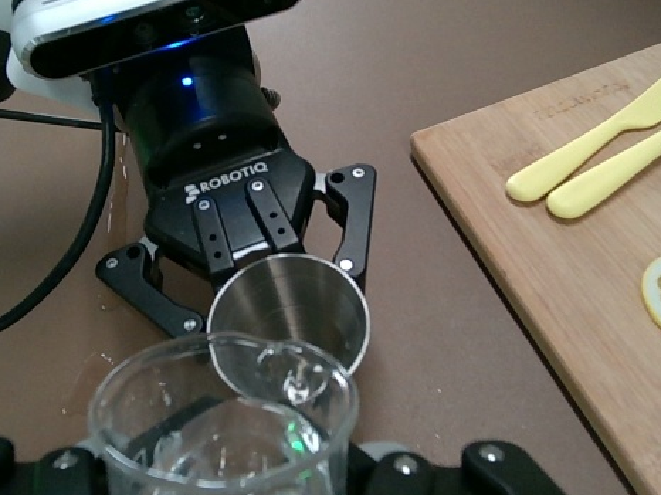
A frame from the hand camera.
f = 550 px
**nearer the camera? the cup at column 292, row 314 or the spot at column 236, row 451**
spot at column 236, row 451

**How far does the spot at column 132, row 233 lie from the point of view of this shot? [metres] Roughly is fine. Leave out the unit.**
0.40

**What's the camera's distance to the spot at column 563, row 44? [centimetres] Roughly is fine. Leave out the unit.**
44

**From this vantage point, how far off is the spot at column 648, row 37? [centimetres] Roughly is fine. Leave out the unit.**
43

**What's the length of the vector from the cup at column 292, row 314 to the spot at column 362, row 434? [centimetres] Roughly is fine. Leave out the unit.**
12

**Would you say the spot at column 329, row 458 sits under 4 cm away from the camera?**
Nope

